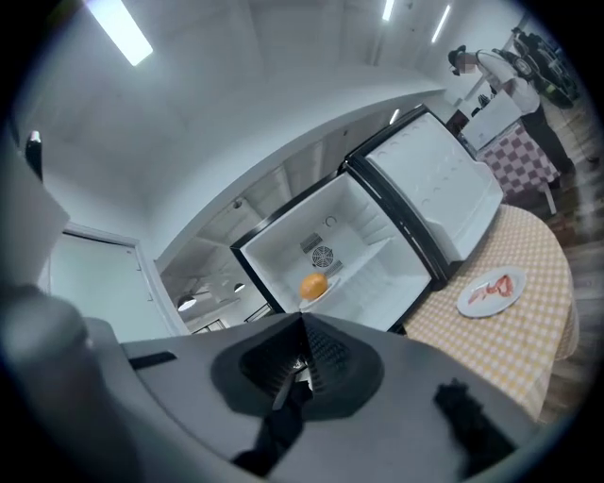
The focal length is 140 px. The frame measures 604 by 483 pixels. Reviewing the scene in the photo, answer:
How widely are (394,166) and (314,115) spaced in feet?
5.66

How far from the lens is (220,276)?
4678 mm

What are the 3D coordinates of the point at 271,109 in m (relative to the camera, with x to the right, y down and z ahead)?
(-0.424, -1.751, 1.489)

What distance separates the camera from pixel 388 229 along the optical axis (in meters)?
0.39

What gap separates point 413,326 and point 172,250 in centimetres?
203.4

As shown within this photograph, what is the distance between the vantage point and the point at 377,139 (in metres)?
0.33

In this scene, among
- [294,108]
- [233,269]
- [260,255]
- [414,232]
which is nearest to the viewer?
[414,232]

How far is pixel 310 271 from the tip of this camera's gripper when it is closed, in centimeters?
44.4

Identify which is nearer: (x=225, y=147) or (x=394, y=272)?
(x=394, y=272)

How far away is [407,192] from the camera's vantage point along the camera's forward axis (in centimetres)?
31.6

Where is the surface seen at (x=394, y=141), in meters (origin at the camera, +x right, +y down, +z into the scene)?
(0.270, -0.293, 0.326)

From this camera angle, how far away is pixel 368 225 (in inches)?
18.36

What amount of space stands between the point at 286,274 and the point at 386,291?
0.39 m

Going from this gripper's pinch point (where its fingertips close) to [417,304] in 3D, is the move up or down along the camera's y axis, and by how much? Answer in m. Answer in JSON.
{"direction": "down", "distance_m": 0.131}

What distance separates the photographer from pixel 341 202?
1.672 feet

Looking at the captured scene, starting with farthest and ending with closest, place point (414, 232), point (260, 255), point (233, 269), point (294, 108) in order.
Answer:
point (233, 269)
point (294, 108)
point (260, 255)
point (414, 232)

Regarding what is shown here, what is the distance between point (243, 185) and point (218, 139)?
2.701 feet

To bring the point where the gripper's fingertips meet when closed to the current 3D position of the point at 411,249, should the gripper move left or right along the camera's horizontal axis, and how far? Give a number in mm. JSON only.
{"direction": "right", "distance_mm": 321}

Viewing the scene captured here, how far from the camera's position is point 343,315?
0.51 metres

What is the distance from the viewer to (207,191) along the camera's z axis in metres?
1.28

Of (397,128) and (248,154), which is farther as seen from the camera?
(248,154)

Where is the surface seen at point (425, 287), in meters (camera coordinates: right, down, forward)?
(0.360, 0.138, 0.335)

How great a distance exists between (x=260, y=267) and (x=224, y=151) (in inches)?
66.75

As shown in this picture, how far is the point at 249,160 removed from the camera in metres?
1.31

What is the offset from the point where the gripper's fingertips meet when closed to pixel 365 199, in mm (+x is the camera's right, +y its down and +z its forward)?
(191, -174, 284)

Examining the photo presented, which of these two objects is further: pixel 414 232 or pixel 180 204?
pixel 180 204

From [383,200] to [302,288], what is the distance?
328mm
